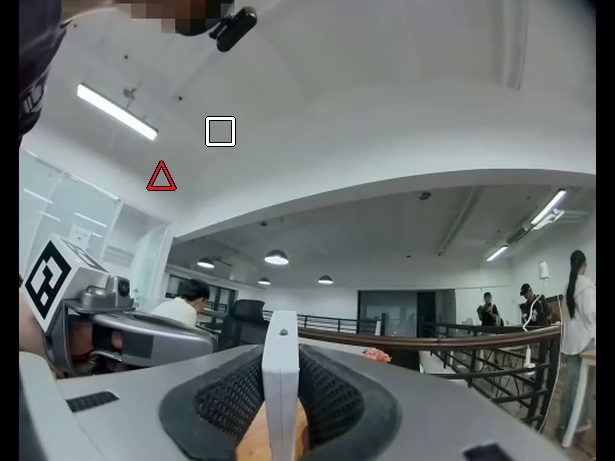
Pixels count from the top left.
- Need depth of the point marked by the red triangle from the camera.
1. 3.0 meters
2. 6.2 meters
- 1.
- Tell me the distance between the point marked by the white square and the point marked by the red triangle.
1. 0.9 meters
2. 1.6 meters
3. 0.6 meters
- 2.
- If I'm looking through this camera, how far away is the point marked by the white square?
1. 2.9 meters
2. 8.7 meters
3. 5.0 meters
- 1.
